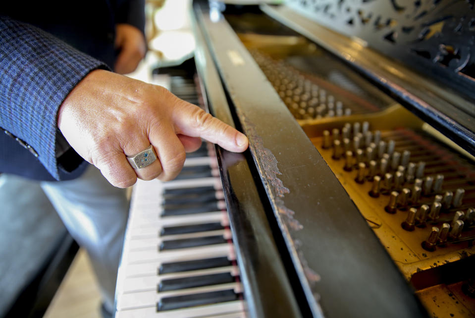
The black piano key at (x=196, y=300) is roughly 12 millimeters across.
Lengthwise, the black piano key at (x=196, y=300) comes in at around 87 millimeters.
The distance from the camera to the black piano key at (x=196, y=300) is 371 millimeters.
The physical length of the silver ring comes to roughly 26 millimeters.
